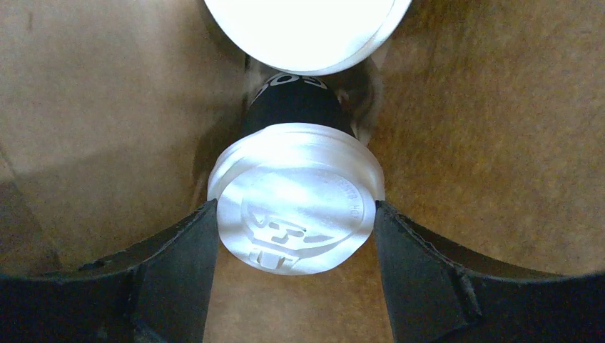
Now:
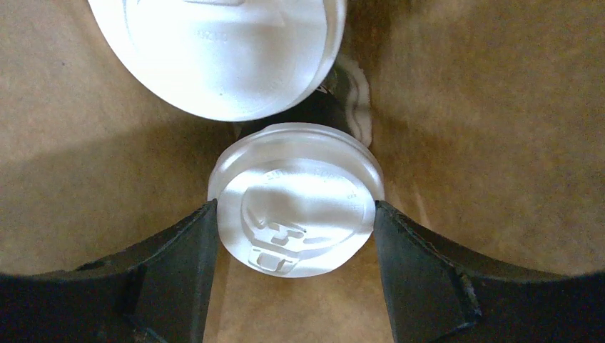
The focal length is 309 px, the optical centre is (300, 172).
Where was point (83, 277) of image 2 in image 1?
on the gripper
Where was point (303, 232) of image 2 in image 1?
moved
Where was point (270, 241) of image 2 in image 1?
moved
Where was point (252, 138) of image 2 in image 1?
moved
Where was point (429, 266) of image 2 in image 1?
on the gripper
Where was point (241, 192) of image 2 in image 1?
moved
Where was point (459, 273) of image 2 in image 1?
on the gripper
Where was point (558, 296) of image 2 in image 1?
on the gripper
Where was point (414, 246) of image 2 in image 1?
on the gripper
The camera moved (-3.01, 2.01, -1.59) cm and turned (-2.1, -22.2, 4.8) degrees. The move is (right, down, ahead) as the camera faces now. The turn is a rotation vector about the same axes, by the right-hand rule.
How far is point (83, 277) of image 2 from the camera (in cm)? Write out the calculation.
Same point in image 1: it moves with the camera, so can't triangulate
Depth ≈ 5.6 cm
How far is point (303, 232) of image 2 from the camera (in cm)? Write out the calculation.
Same point in image 1: it moved, so can't triangulate
Depth ≈ 15.2 cm
